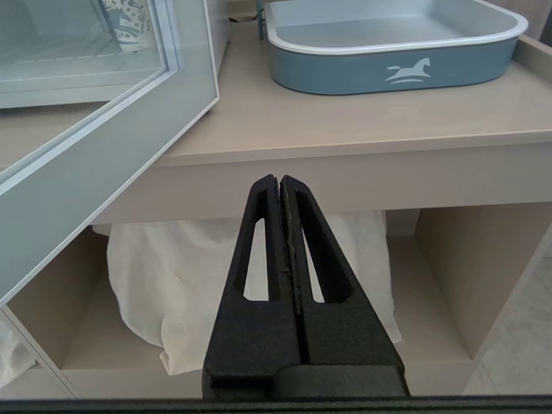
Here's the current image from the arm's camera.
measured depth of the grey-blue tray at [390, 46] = 466 mm
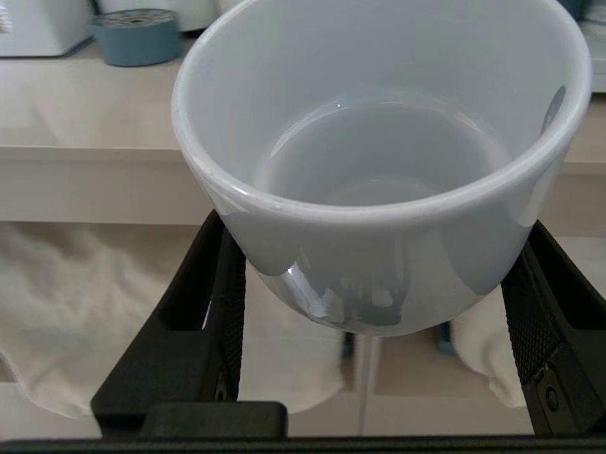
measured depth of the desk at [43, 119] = 471 mm
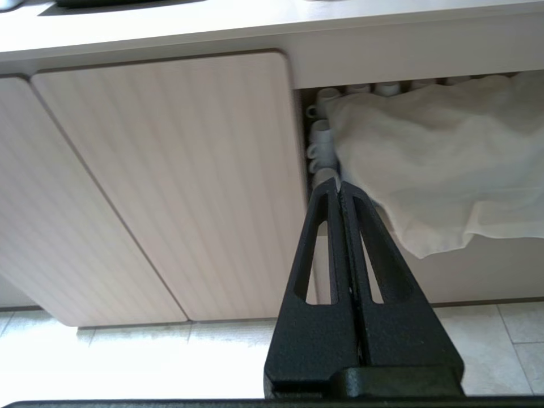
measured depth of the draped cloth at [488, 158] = 782 mm
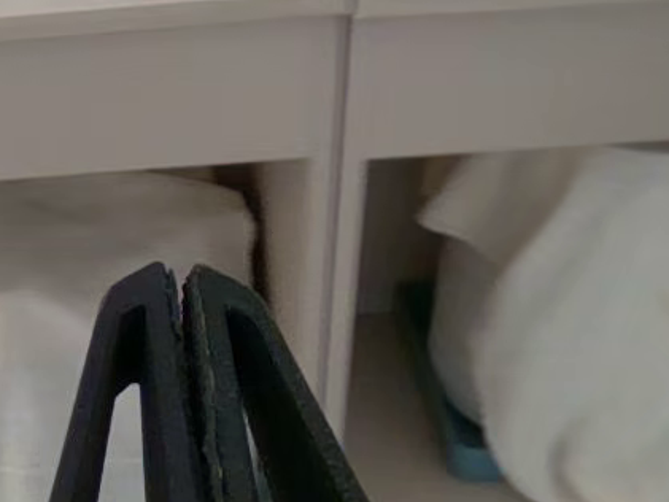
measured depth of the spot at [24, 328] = 795 mm
